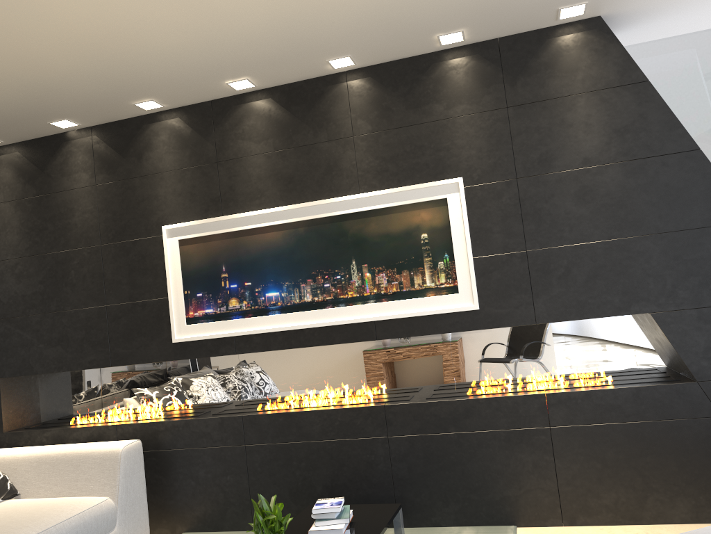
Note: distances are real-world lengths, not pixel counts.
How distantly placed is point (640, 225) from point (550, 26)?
1290mm

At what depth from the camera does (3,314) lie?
181 inches

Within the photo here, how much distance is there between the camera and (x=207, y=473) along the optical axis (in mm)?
4113

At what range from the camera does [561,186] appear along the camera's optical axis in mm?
3603

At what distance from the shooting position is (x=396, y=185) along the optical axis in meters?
3.86

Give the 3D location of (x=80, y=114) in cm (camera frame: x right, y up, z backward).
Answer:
(-188, 104, -421)

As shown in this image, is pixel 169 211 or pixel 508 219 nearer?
pixel 508 219

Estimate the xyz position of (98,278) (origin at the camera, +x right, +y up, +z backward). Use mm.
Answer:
(-1831, -82, -4395)

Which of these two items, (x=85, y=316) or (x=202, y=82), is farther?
(x=85, y=316)

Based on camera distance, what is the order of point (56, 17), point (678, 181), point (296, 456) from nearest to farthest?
point (56, 17) → point (678, 181) → point (296, 456)

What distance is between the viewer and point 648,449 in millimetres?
3428

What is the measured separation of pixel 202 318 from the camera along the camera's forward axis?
13.7 feet

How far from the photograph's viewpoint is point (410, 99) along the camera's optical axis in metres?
3.86

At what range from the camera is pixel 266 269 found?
4.06 metres

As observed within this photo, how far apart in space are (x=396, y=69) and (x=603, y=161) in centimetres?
138

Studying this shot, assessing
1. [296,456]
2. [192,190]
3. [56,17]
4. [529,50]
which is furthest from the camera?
[192,190]

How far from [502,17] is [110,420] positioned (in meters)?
3.77

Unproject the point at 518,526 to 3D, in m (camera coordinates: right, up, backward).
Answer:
(0.95, -1.51, -3.59)

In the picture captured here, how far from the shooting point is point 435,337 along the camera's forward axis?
163 inches

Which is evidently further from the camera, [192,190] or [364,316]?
[192,190]

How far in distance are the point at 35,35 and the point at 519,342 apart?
128 inches

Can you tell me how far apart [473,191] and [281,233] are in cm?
126

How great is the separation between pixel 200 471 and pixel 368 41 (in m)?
2.96
